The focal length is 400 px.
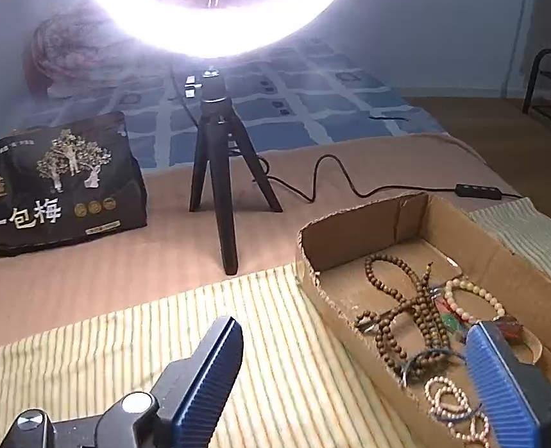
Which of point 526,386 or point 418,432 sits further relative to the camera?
point 418,432

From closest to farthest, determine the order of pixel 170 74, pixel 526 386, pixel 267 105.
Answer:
1. pixel 526 386
2. pixel 267 105
3. pixel 170 74

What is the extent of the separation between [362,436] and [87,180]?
39.3 cm

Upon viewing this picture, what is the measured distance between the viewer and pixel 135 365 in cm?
31.9

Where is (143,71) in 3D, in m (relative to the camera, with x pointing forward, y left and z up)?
(1.039, 0.395, 0.429)

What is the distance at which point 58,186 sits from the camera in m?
0.427

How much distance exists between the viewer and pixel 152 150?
67.8 cm

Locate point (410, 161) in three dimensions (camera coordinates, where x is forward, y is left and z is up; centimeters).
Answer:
(59.1, -21.0, 10.0)

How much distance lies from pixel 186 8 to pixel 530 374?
13.97 inches

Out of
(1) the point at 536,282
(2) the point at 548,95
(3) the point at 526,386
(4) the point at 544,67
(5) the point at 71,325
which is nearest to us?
(3) the point at 526,386

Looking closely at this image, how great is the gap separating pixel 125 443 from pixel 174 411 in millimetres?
14

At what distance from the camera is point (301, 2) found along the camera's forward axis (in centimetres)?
29.6

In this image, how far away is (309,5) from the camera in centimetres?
30.0

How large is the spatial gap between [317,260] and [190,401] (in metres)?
0.309

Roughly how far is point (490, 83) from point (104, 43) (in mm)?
1885

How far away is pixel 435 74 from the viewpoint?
176.9cm

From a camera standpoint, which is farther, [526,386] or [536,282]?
[536,282]

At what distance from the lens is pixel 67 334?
0.344 m

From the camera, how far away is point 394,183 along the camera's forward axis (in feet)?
1.776

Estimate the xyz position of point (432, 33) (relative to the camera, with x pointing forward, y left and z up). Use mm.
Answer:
(1631, -715, 922)

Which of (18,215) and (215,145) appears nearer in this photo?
(215,145)

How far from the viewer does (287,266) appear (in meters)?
0.411

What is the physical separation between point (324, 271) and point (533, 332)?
0.216m
